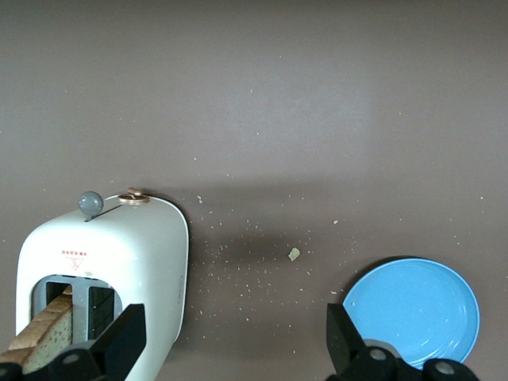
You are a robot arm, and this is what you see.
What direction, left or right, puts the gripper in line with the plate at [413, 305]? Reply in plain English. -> Relative to the end effector, the plate at [413, 305] falls on the right.
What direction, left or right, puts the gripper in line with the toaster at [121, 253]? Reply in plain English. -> Relative to the end effector, the toaster at [121, 253] falls on the left.
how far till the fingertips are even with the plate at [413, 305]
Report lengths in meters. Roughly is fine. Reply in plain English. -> Measured along the approach axis, the fingertips are short of the plate at [413, 305] by 0.27 meters.
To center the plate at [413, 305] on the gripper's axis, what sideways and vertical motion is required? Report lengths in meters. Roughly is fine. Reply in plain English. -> The alignment correction needed for the plate at [413, 305] in the end effector's frame is 0.24 meters right and 0.13 meters down.
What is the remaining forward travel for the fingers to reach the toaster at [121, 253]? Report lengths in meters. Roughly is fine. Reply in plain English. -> In the gripper's forward direction, the gap from the tips to the toaster at [121, 253] measures 0.12 meters.
